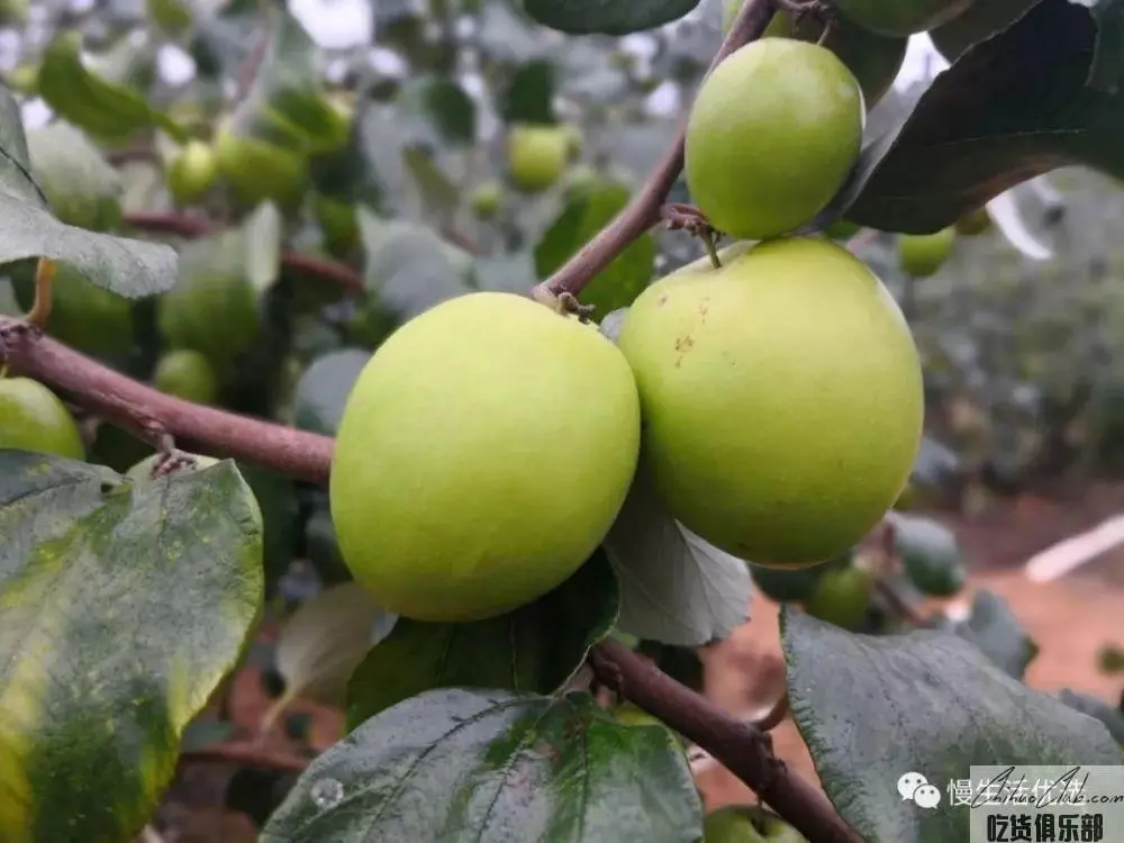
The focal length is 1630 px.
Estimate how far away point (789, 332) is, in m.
0.23
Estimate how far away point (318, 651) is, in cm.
34.9
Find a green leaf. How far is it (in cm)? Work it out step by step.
Location: (491, 646)
Edges: (347, 694), (617, 606)
Apparent size = √((617 - 347)² + (694 - 606)²) = 284 px
True size ≈ 4.4 cm
Distance from the camera = focal length × true size / apparent size = 1630 × 4.4 / 284 = 25.3 cm
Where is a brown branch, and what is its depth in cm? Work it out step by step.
Location: (288, 257)
Edges: (126, 215), (362, 280)
Apparent size = √((362 - 126)² + (280 - 215)²) = 245 px
True size ≈ 7.3 cm
Distance from the camera = focal length × true size / apparent size = 1630 × 7.3 / 245 = 48.6 cm
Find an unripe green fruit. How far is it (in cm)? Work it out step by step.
Location: (482, 456)
Edges: (381, 605), (577, 322)
Apparent size = √((577 - 381)² + (605 - 322)²) = 344 px
True size ≈ 4.7 cm
Distance from the camera = focal length × true size / apparent size = 1630 × 4.7 / 344 = 22.3 cm
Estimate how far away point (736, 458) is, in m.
0.23
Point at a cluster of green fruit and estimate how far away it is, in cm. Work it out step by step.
Location: (672, 389)
Edges: (357, 573), (857, 259)
Apparent size = √((857 - 357)² + (573 - 259)²) = 590 px
True size ≈ 8.3 cm
Distance from the camera = focal length × true size / apparent size = 1630 × 8.3 / 590 = 22.9 cm
